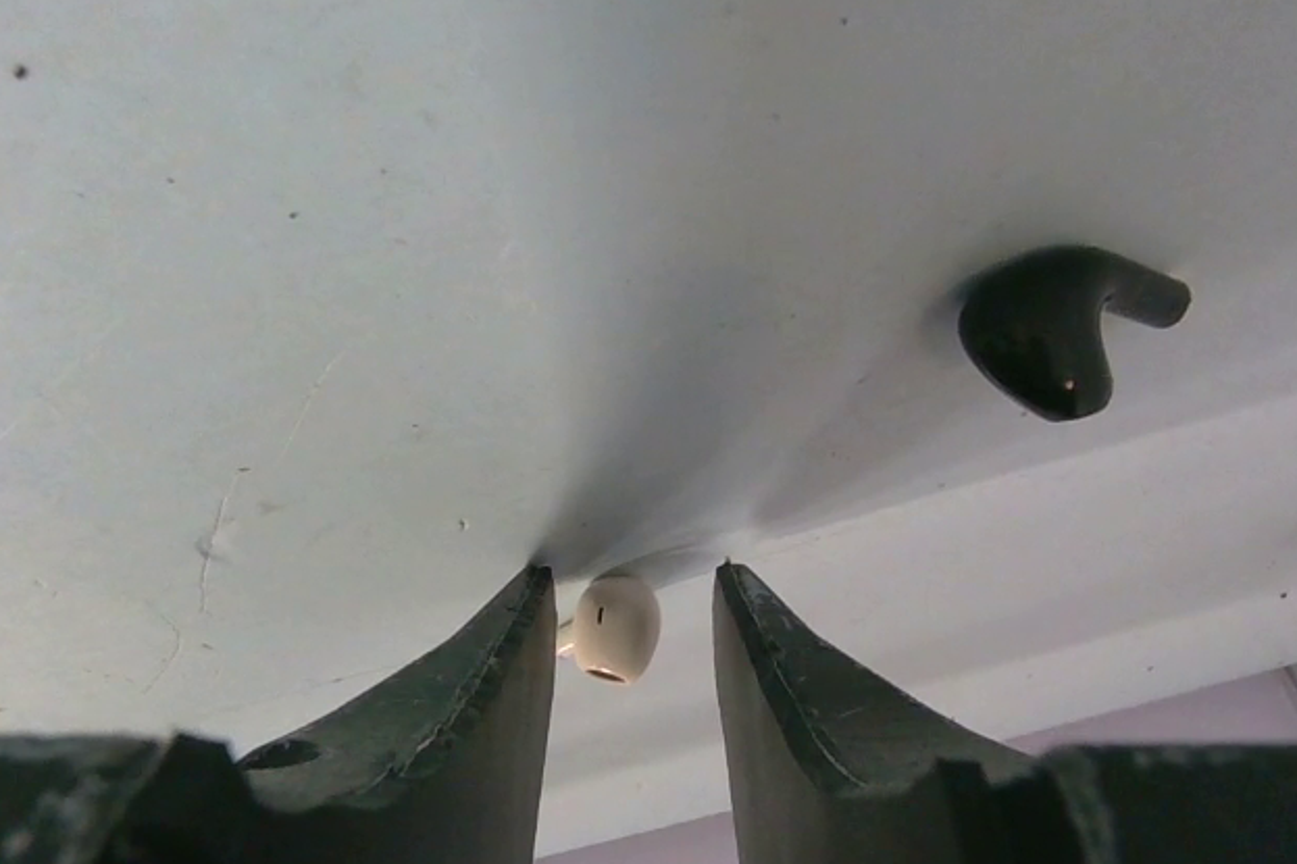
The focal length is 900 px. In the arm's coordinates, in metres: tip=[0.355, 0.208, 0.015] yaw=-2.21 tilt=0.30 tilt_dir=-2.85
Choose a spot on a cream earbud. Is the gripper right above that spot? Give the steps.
Cream earbud: at (617, 621)
Going straight down, the gripper lands at: (631, 573)
Offset right in the image ≈ -0.004 m
Offset up in the image ≈ -0.004 m
Image right, in the arm's axes = (cos(yaw), sin(yaw)) = (cos(-2.21), sin(-2.21)) = (-0.597, -0.803)
Image up, in the arm's axes = (-sin(yaw), cos(yaw)) = (0.803, -0.597)
Move = offset right * image right + offset up * image up = -0.004 * (-0.597, -0.803) + (-0.004) * (0.803, -0.597) = (-0.001, 0.006) m
New position = tip + move = (0.355, 0.208) + (-0.001, 0.006) = (0.354, 0.214) m
Length of the move = sqrt((-0.001)^2 + 0.006^2) = 0.006 m
Lined up (within 0.02 m)? 0.006 < 0.02, so yes
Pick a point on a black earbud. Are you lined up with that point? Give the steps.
Black earbud: at (1039, 298)
Going straight down, the gripper lands at: (631, 573)
Offset right in the image ≈ 0.044 m
Offset up in the image ≈ 0.064 m
Image right, in the arm's axes = (cos(yaw), sin(yaw)) = (cos(-2.21), sin(-2.21)) = (-0.597, -0.803)
Image up, in the arm's axes = (-sin(yaw), cos(yaw)) = (0.803, -0.597)
Move = offset right * image right + offset up * image up = 0.044 * (-0.597, -0.803) + 0.064 * (0.803, -0.597) = (0.025, -0.074) m
New position = tip + move = (0.355, 0.208) + (0.025, -0.074) = (0.380, 0.134) m
Length of the move = sqrt(0.025^2 + (-0.074)^2) = 0.078 m
Lined up (within 0.02 m)? 0.078 >= 0.02, so no
